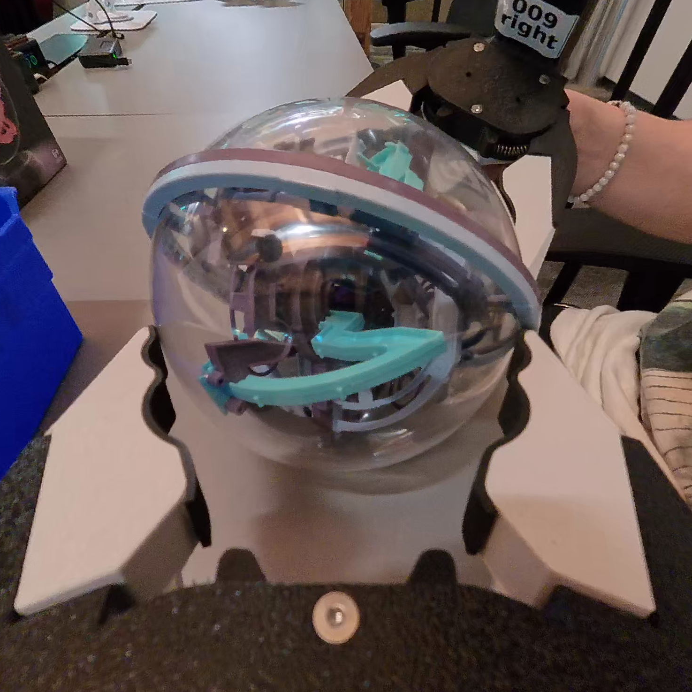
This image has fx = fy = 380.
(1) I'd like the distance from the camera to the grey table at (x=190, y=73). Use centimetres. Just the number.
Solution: 69.0
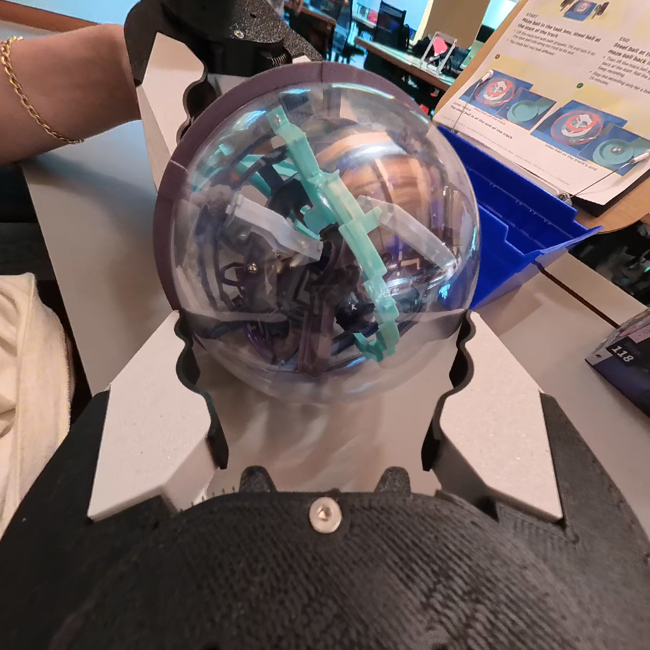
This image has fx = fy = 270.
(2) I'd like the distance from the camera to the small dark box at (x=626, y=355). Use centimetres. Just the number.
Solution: 29.5
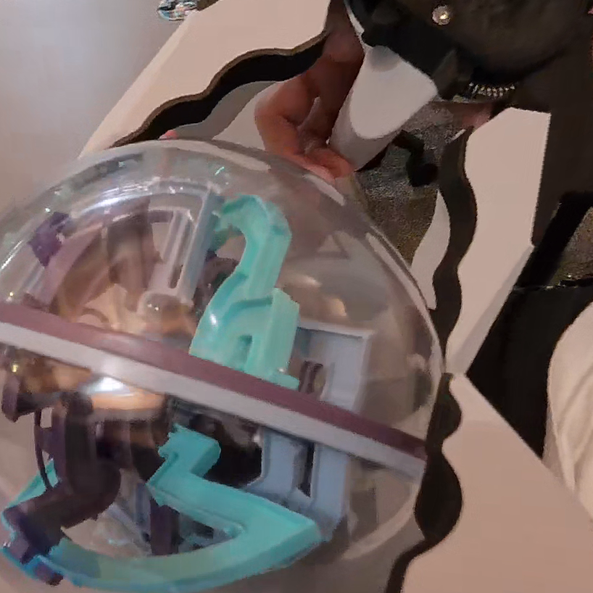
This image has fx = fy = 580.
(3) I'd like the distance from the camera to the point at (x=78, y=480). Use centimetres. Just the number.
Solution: 11.5
